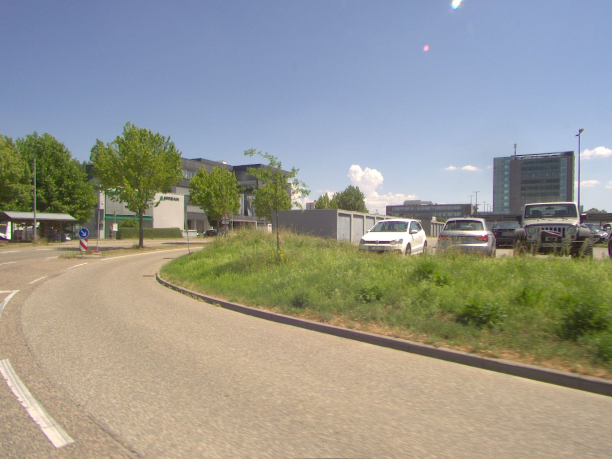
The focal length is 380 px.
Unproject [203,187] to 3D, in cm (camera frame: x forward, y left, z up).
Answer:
(4380, 1165, 461)

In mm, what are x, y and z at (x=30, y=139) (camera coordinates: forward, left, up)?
(41738, 29088, 9111)

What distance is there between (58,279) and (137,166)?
17.7 m

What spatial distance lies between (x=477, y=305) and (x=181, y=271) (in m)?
10.7

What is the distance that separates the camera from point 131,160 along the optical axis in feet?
98.9

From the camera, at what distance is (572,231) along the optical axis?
32.6 ft

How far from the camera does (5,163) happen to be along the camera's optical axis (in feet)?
88.7

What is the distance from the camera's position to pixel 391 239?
11851mm

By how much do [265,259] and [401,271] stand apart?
478cm

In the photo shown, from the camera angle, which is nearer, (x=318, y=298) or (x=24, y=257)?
(x=318, y=298)

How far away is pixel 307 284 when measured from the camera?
28.3ft

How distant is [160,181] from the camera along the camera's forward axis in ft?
105

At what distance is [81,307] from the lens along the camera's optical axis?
857 centimetres

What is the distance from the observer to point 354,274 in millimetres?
9321

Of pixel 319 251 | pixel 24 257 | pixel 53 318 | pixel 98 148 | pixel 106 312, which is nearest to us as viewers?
pixel 53 318

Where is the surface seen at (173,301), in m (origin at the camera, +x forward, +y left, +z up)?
(9.36, 3.22, -1.71)

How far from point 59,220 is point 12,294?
38138 millimetres

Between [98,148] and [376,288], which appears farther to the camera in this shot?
[98,148]

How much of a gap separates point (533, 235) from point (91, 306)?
1150 centimetres

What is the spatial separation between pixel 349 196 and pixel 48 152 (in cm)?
5271

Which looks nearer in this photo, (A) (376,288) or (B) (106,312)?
(A) (376,288)

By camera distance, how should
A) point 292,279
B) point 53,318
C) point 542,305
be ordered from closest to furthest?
point 542,305 < point 53,318 < point 292,279

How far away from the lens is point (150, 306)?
869cm
